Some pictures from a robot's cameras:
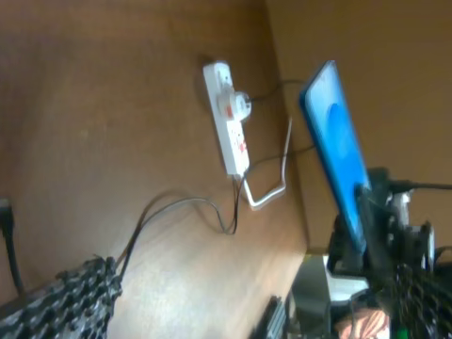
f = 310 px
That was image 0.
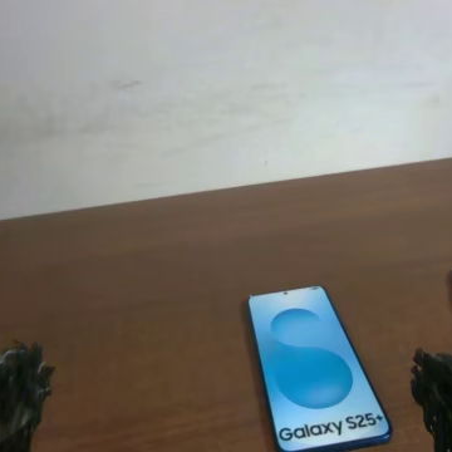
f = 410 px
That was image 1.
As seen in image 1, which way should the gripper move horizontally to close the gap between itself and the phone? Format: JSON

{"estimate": "right"}

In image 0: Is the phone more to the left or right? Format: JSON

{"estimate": "right"}

